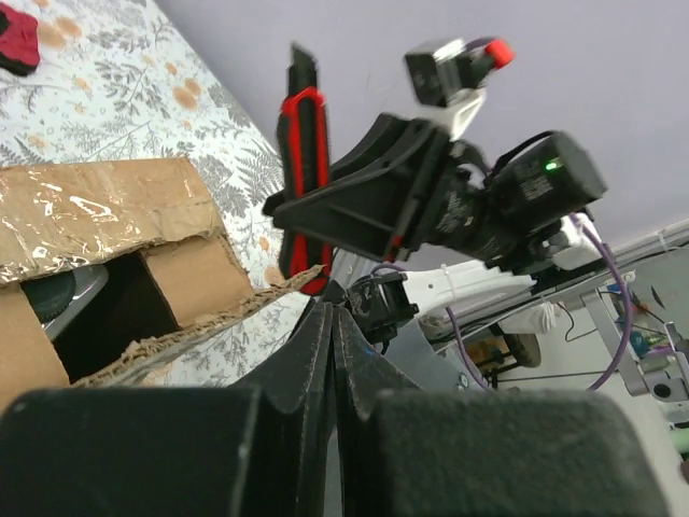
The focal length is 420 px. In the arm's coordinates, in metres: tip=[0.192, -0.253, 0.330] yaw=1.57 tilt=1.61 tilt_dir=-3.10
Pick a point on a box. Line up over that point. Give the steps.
Box: at (142, 218)
Going straight down, the gripper lands at: (22, 483)
Error right in the picture ≈ -0.052 m, ignoring height (the point only appears right of the landing spot because of the viewpoint)
Error up in the picture ≈ 0.075 m
Picture right, in the arm's axes = (cos(yaw), sin(yaw)) = (cos(1.57), sin(1.57)) = (0.001, 1.000)
Picture up, in the arm's axes = (-sin(yaw), cos(yaw)) = (-1.000, 0.001)
Move = error right × picture right + error up × picture up = -0.052 × (0.001, 1.000) + 0.075 × (-1.000, 0.001) = (-0.075, -0.052) m
New position = tip + move = (0.192, -0.253) + (-0.075, -0.052) = (0.117, -0.305) m
Distance to move = √((-0.075)² + (-0.052)²) = 0.091 m
Already lined up (within 0.02 m)? 0.091 ≥ 0.02, so no
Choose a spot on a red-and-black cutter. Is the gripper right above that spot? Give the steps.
Red-and-black cutter: at (303, 124)
Going straight down, the gripper lands at: (22, 483)
Error right in the picture ≈ -0.007 m, ignoring height (the point only appears right of the landing spot because of the viewpoint)
Error up in the picture ≈ 0.148 m
Picture right, in the arm's axes = (cos(yaw), sin(yaw)) = (cos(1.57), sin(1.57)) = (0.001, 1.000)
Picture up, in the arm's axes = (-sin(yaw), cos(yaw)) = (-1.000, 0.001)
Move = error right × picture right + error up × picture up = -0.007 × (0.001, 1.000) + 0.148 × (-1.000, 0.001) = (-0.148, -0.007) m
New position = tip + move = (0.192, -0.253) + (-0.148, -0.007) = (0.044, -0.260) m
Distance to move = √((-0.148)² + (-0.007)²) = 0.148 m
Lined up (within 0.02 m)? 0.148 ≥ 0.02, so no
